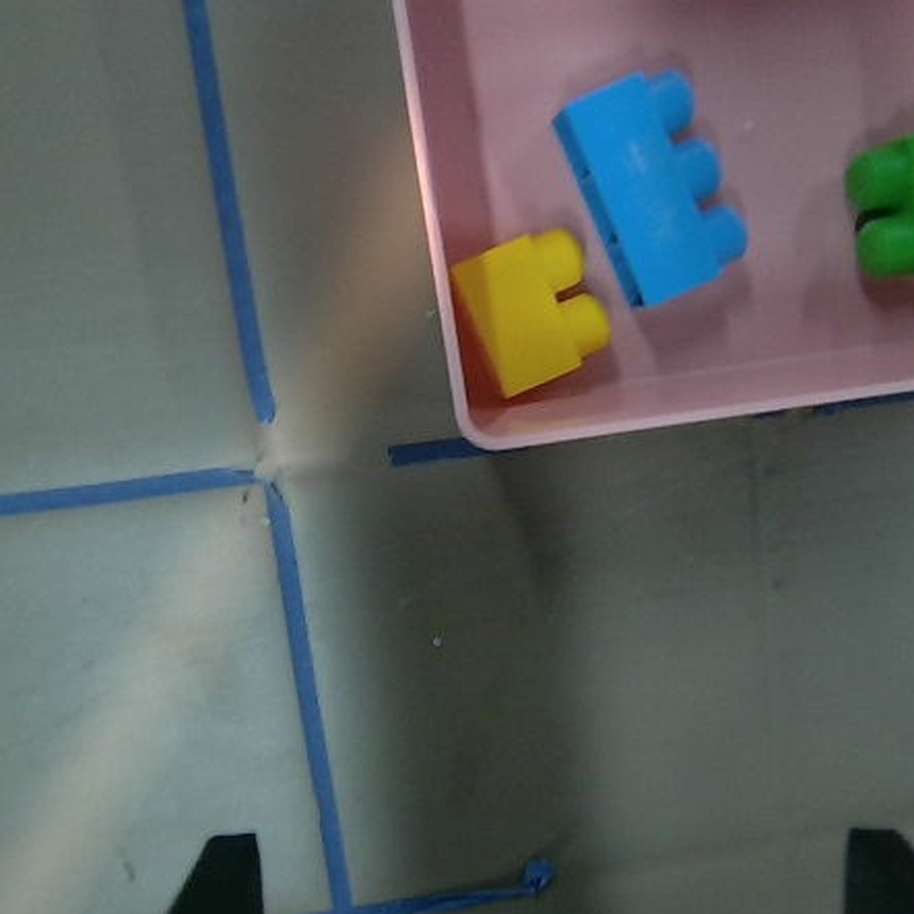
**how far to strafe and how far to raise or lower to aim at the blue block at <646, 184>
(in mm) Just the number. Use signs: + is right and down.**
[56, -164]

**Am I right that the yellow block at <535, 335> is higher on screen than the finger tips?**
yes

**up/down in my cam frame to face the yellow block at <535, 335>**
up

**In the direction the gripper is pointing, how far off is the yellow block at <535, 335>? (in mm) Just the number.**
274

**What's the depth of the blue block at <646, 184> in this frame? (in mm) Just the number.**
415

